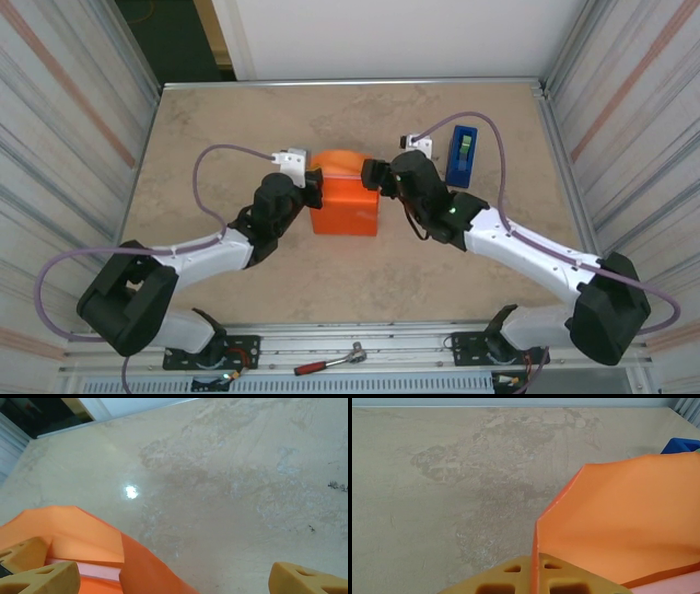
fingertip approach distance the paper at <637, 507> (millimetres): 22
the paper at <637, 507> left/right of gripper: right
